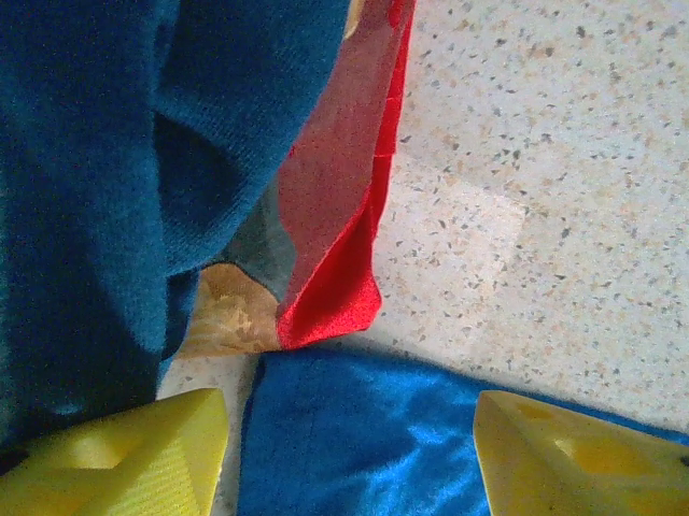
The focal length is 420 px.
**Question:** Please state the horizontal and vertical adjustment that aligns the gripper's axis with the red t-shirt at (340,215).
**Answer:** The gripper should go 3 mm left and 35 mm up.

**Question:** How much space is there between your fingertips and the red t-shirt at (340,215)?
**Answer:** I'd put it at 45 mm.

